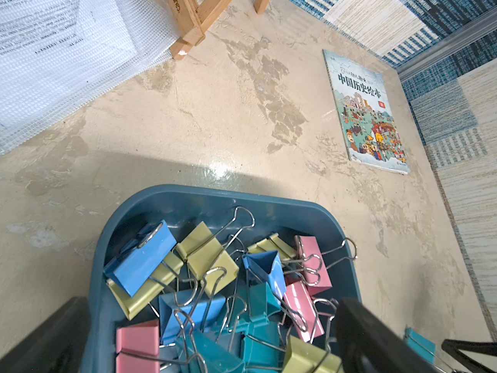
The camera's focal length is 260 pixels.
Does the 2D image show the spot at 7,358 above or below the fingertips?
The spot at 7,358 appears below the fingertips in the 2D image.

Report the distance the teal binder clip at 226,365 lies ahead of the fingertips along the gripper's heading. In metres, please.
Along where the gripper points, the separation between its tips and the teal binder clip at 226,365 is 0.036 metres.

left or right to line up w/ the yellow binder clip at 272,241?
The lateral correction needed for the yellow binder clip at 272,241 is to the right.

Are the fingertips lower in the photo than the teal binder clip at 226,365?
No.

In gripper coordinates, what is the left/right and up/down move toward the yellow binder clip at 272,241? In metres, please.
To line the gripper up with the yellow binder clip at 272,241 in its own frame, it should move 0.061 metres right and 0.109 metres down.

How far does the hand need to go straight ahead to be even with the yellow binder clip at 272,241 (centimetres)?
Along the tool axis, the yellow binder clip at 272,241 sits beyond the tool tip by 15.1 centimetres.

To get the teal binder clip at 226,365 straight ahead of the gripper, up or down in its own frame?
For pointing at the teal binder clip at 226,365, the required vertical shift in gripper coordinates is down.

